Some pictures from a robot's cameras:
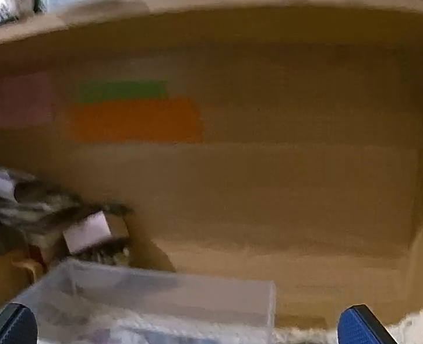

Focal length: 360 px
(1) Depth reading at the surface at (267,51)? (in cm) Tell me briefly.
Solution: 46.1 cm, roughly.
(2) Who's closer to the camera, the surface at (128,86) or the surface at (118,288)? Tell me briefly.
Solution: That would be the surface at (118,288).
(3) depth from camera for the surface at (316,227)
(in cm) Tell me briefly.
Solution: I'd say 49.3 cm.
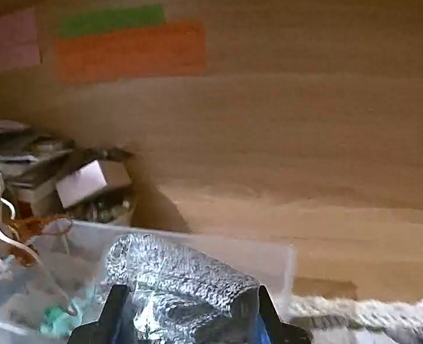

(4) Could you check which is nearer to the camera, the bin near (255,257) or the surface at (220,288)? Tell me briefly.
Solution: the surface at (220,288)
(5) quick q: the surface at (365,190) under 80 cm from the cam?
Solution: Yes
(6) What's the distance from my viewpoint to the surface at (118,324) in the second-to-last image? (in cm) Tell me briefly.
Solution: 40.1 cm from the camera.
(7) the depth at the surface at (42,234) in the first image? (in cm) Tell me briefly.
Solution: Somewhere near 44.3 cm.
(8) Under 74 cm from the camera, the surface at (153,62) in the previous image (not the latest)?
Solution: Yes
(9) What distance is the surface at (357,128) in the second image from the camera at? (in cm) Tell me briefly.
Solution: Roughly 39.3 cm.
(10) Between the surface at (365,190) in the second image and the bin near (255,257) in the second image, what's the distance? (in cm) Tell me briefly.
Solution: Approximately 18.6 cm.
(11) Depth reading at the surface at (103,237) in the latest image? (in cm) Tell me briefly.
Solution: Approximately 35.4 cm.
